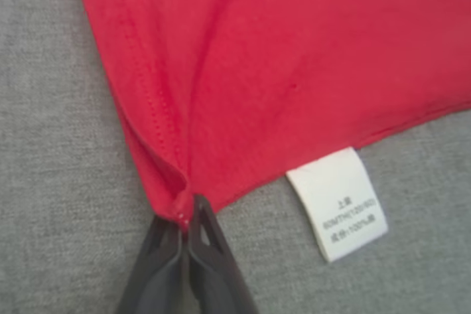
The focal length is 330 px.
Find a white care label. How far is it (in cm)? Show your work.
Pixel: (337, 204)
Edges: (319, 158), (360, 248)
Apparent size = √((360 − 319)² + (248 − 158)²) = 99 px
Actual size ≈ 3.1 cm
Depth = focal length × actual size / apparent size = 330 × 3.1 / 99 = 10.3 cm
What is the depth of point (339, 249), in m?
0.10
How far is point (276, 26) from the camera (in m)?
0.12
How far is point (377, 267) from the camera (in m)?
0.10
